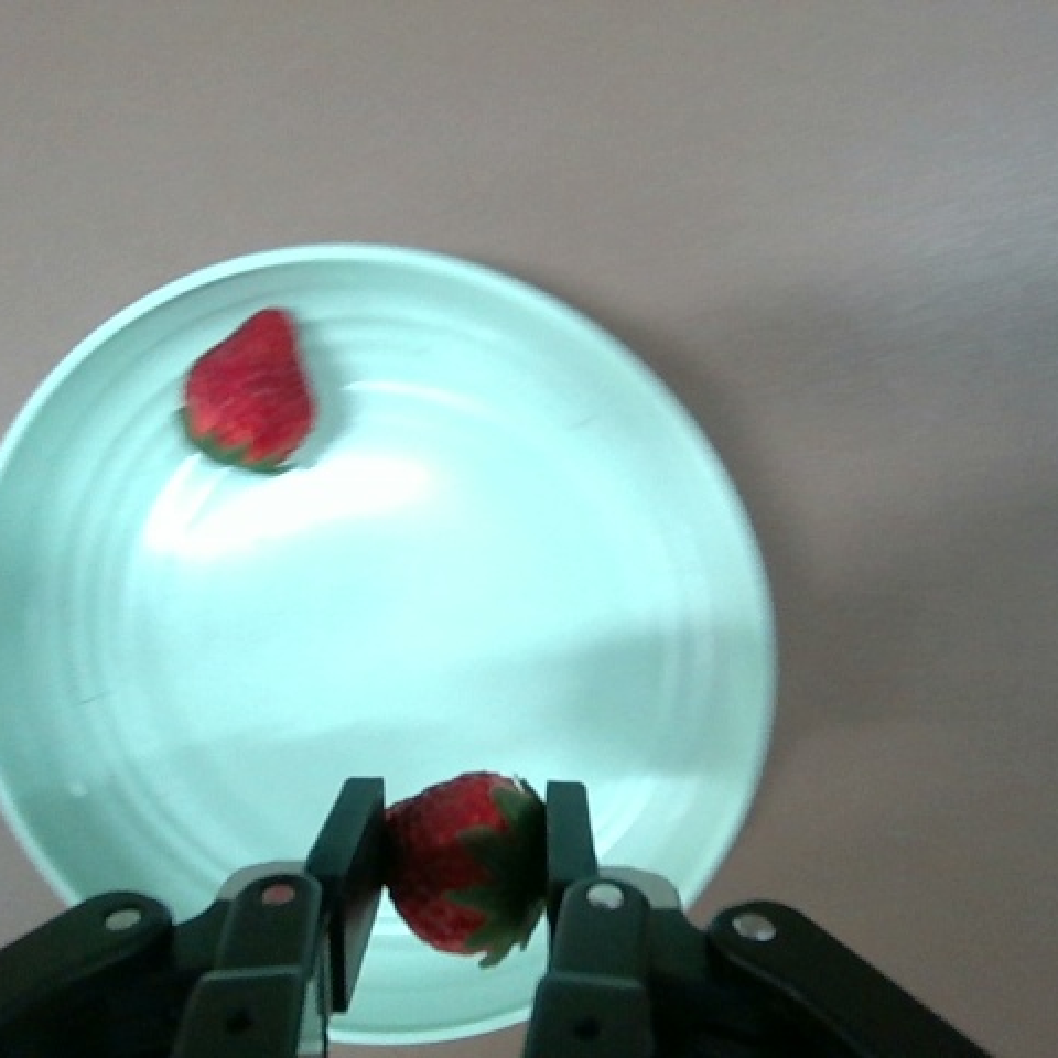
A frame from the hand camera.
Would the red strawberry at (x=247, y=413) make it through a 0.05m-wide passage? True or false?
true
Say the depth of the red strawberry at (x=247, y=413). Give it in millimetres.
195mm
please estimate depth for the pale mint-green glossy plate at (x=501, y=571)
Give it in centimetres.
22.0cm
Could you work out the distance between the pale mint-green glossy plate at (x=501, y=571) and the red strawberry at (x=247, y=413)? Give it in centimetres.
7.3cm
